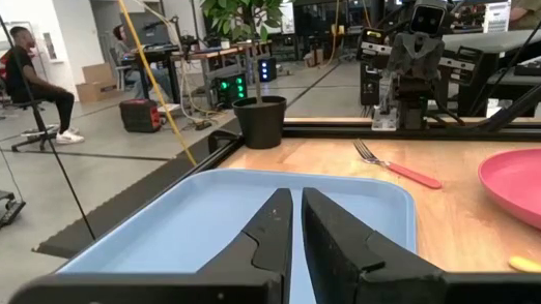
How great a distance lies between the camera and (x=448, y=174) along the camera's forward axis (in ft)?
1.782

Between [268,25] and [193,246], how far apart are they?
44.9 centimetres

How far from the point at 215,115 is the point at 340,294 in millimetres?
4736

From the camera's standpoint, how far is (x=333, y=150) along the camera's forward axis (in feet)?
2.285

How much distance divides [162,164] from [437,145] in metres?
2.844

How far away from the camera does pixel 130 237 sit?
43.0cm

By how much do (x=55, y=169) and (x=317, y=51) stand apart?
4.590 m

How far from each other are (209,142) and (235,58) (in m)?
4.849

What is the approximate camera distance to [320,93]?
4626mm

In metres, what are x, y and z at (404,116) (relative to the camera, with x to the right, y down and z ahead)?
(0.287, -0.077, 0.722)

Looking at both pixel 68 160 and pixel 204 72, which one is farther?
pixel 204 72

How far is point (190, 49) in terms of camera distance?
15.292ft

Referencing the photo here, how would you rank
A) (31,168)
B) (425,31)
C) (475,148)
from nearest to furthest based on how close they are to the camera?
(425,31), (475,148), (31,168)

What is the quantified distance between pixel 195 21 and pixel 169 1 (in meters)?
0.696

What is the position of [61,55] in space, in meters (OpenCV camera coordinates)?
(-3.715, -1.724, 5.843)

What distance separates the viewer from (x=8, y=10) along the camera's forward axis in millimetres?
5574

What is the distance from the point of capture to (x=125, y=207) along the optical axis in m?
2.398

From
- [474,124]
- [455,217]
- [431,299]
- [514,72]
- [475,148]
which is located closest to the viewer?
[431,299]

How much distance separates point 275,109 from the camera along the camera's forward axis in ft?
2.350

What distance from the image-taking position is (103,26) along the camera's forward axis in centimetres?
629.5

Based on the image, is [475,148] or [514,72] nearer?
[475,148]

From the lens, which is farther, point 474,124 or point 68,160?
point 68,160

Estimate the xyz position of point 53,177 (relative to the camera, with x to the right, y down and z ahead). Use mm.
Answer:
(-2107, 246, 3196)
